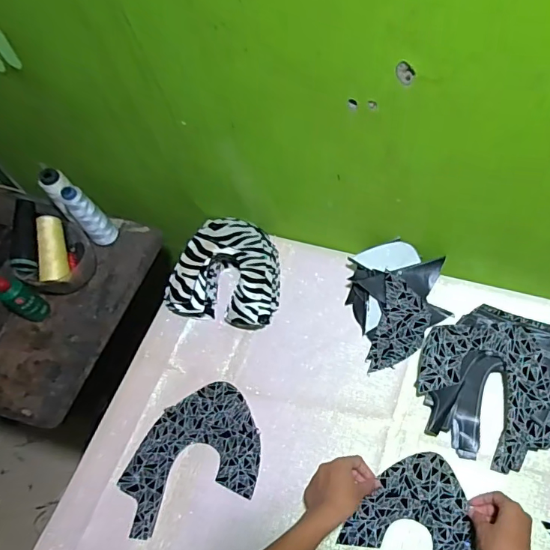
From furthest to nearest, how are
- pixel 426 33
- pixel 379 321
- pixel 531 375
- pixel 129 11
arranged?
pixel 379 321 → pixel 129 11 → pixel 531 375 → pixel 426 33

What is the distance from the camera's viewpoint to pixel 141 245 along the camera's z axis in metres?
0.948

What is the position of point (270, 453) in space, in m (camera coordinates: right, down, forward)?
(-0.004, 0.268, 0.655)

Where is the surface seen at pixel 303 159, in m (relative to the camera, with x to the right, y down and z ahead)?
(0.051, -0.151, 0.700)

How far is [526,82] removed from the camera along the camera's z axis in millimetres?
482

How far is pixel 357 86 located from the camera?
22.13 inches

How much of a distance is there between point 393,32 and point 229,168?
13.82 inches

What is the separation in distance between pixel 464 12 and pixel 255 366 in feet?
1.734

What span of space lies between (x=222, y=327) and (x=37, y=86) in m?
0.454

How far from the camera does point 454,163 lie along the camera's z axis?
23.65 inches

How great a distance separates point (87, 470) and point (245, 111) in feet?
1.821

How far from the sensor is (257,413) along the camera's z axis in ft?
2.260

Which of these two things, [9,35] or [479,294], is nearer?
[479,294]

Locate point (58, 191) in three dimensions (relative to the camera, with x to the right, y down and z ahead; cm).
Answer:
(-34.0, -11.9, 90.5)

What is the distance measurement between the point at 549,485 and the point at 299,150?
584 mm

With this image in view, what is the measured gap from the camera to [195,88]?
2.247ft

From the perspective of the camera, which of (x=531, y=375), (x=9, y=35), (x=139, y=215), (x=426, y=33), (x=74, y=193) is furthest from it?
(x=139, y=215)

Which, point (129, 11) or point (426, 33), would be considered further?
point (129, 11)

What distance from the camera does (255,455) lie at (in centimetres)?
65.8

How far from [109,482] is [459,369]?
1.770ft

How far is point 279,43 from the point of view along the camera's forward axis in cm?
57.4

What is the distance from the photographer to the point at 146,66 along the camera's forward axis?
27.84 inches

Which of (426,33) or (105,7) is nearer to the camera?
(426,33)
